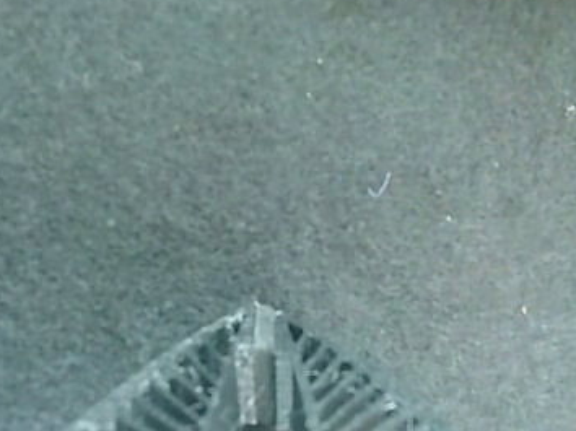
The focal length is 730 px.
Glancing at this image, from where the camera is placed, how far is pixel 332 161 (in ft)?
0.460

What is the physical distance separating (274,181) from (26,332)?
53 mm

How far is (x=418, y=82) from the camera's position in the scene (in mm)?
142

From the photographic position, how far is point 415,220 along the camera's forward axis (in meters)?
0.142

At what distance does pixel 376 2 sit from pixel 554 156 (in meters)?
0.047

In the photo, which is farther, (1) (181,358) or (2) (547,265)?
(2) (547,265)

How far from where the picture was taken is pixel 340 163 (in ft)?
0.461

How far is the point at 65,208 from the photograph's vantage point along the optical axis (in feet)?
0.443

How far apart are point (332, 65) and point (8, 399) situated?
85mm

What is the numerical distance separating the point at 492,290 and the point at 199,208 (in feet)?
0.195

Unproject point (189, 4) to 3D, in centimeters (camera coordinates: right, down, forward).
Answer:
(-1.8, -3.9, 13.7)

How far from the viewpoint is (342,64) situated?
0.140m

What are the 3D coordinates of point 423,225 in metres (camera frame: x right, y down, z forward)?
(0.027, 0.002, 0.142)

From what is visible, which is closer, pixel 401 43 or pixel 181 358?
pixel 181 358

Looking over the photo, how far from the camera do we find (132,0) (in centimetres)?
13.6

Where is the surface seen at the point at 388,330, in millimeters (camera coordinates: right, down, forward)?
(19, 22, 141)

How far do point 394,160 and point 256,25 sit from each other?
37mm

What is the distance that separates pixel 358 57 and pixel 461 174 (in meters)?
0.030

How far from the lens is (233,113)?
0.138m

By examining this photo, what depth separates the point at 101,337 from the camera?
0.136 meters
